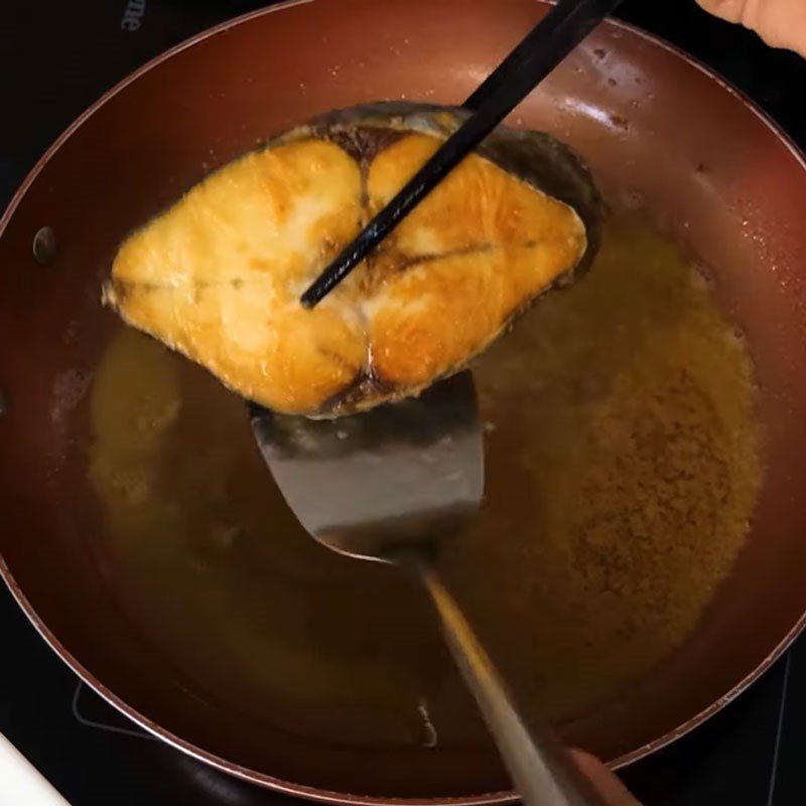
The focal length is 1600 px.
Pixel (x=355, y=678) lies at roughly 51.1 centimeters from the camera.
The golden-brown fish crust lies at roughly 46.5 centimeters from the camera.
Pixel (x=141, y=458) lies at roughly 54.9 centimeters from the camera.
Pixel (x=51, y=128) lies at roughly 58.5 centimeters from the camera.
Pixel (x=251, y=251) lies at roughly 46.3 centimeters from the camera.
